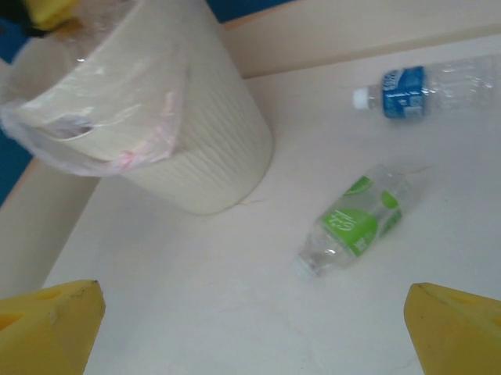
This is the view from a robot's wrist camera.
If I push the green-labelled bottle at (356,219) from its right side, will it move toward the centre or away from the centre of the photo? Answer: toward the centre
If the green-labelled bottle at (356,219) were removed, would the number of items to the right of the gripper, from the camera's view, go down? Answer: yes
